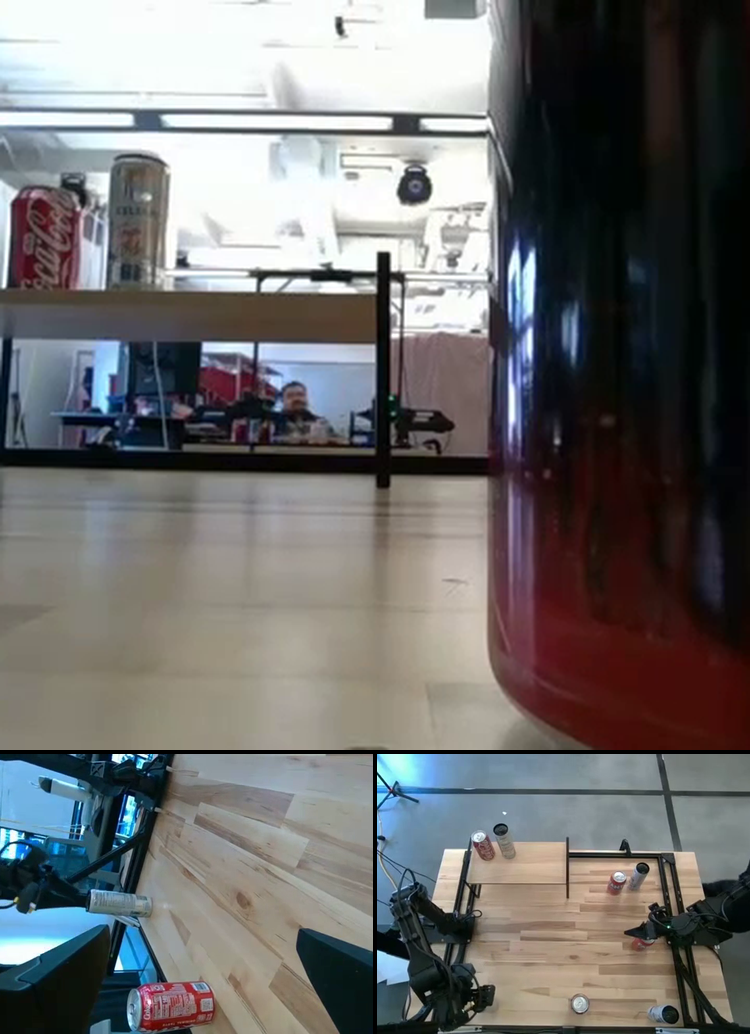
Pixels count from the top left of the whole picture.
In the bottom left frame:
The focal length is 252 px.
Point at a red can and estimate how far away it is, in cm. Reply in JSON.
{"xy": [169, 1004], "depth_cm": 34.8}
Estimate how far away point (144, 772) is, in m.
0.674
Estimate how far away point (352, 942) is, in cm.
23.0
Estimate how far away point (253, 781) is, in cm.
37.8
